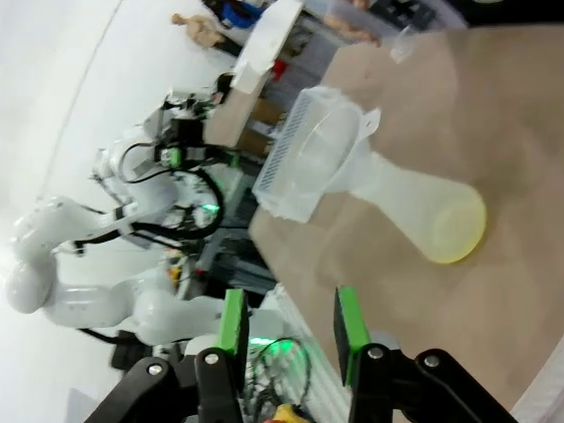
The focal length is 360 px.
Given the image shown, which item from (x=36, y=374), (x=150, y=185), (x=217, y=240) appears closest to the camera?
(x=150, y=185)

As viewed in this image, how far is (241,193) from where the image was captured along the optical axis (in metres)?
1.908

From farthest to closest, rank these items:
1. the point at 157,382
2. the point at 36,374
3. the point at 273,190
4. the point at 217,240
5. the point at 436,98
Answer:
the point at 36,374
the point at 217,240
the point at 273,190
the point at 436,98
the point at 157,382

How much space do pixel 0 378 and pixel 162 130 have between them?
2638 mm

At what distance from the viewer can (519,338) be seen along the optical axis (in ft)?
0.975

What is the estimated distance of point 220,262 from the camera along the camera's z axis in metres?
2.009

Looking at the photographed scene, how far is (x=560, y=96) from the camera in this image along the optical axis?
330 millimetres

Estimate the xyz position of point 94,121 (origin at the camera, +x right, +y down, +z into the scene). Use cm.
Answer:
(-214.9, -103.5, 372.5)

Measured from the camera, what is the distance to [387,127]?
0.635 metres

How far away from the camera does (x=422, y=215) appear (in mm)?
367

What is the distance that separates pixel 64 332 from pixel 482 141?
10.816 feet

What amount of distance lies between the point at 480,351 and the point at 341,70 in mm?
769

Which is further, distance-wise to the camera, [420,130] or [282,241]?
[282,241]

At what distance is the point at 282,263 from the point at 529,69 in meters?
0.618

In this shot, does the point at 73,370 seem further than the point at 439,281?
Yes

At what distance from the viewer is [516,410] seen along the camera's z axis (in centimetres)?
21.4

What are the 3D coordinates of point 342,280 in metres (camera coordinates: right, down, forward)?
(0.100, 0.114, 0.596)

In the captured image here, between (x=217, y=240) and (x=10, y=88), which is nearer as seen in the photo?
(x=217, y=240)

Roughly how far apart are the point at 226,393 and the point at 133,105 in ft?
14.138

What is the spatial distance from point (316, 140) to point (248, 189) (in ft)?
5.215

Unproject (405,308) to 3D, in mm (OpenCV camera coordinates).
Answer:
(164, 128, 454)

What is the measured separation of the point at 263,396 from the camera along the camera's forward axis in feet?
2.782

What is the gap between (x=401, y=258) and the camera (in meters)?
0.495
